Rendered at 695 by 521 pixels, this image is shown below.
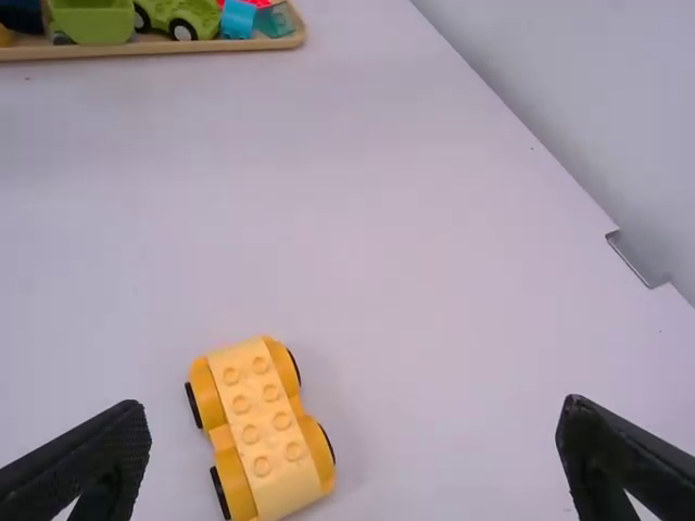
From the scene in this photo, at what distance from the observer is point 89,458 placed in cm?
7.5

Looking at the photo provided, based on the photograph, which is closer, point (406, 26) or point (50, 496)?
point (50, 496)

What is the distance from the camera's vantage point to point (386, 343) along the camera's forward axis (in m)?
0.297

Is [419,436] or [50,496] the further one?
[419,436]

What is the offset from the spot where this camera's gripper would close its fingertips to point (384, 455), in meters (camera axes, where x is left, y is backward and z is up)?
(-0.021, -0.160, -0.079)

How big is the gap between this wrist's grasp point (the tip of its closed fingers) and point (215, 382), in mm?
147

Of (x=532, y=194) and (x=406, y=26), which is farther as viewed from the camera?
(x=406, y=26)

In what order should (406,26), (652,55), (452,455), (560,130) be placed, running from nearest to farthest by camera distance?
(452,455), (652,55), (560,130), (406,26)

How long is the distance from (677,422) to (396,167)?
0.990 feet

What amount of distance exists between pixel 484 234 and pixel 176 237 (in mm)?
256

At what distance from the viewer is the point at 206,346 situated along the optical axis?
0.268 m

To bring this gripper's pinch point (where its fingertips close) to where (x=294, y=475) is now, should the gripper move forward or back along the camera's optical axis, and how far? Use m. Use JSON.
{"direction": "forward", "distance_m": 0.109}

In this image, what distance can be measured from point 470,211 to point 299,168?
0.160 m

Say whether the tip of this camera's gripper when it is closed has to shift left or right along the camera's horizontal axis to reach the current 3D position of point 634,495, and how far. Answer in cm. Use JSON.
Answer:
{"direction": "right", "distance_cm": 4.6}

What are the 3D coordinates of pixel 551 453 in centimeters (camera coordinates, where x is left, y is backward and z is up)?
(-13.3, -27.9, -12.4)

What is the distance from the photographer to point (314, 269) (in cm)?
31.8

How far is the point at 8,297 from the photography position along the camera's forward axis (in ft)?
0.845

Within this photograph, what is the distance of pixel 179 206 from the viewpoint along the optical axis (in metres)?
0.323

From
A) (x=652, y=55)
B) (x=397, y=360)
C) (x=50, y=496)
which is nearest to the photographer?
(x=50, y=496)

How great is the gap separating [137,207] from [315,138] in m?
0.170

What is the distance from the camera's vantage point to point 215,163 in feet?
1.165

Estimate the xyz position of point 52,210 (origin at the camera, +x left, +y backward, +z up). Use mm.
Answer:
(209, -298, 39)

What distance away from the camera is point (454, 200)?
0.394 metres

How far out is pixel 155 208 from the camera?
317 millimetres

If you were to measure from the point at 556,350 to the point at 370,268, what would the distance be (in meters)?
0.156

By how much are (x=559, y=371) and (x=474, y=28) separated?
46.0 centimetres

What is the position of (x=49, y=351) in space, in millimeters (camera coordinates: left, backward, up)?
(175, -246, -50)
